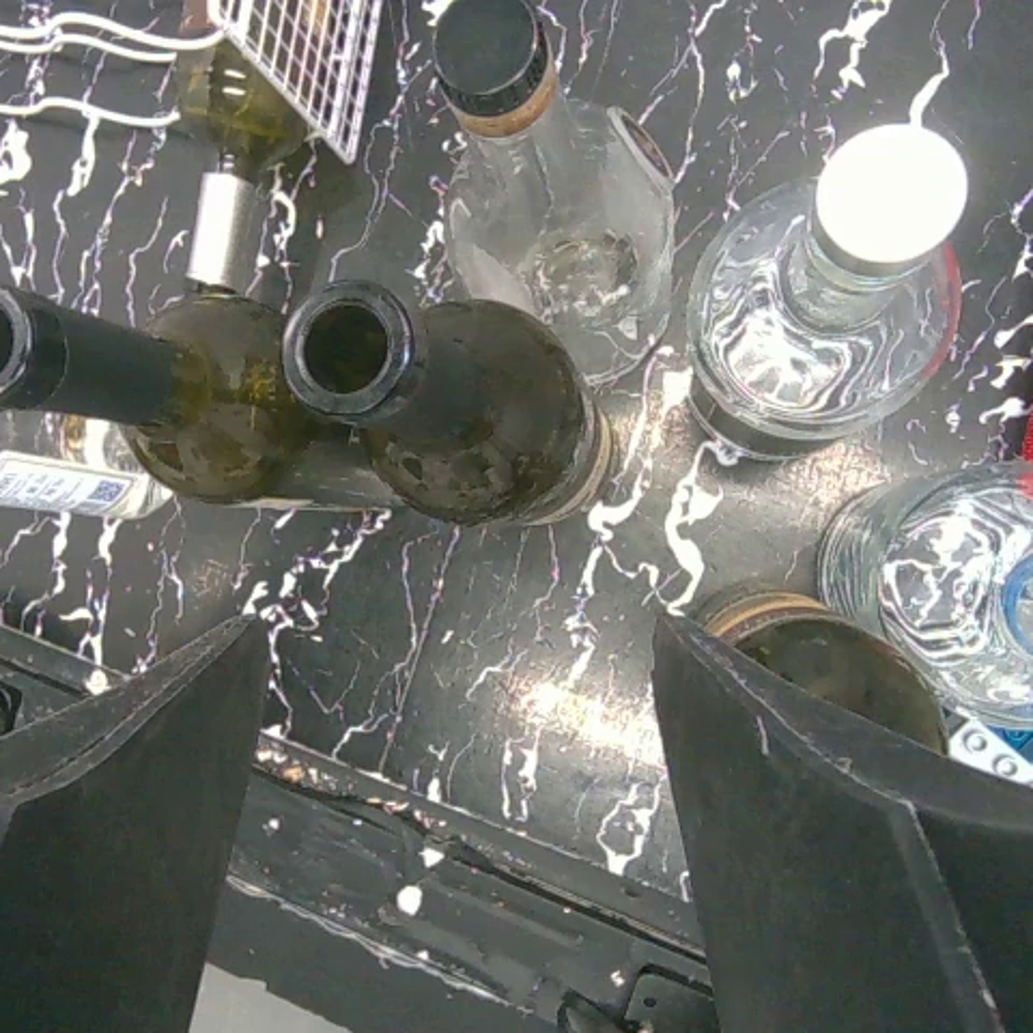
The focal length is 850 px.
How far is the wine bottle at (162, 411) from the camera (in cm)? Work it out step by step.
Actual size ≈ 5.7 cm
Edge pixels: (160, 481), (166, 311)
Size in pixels = √((166 − 160)² + (481 − 311)²) = 170 px
Distance from the camera = focal length × actual size / size in pixels = 850 × 5.7 / 170 = 28.5 cm
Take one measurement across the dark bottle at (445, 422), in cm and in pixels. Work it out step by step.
Actual size ≈ 6.8 cm
Edge pixels: (431, 514), (464, 301)
Size in pixels = √((464 − 431)² + (514 − 301)²) = 216 px
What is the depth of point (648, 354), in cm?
44.5
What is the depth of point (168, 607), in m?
0.510
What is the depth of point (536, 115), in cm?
22.1
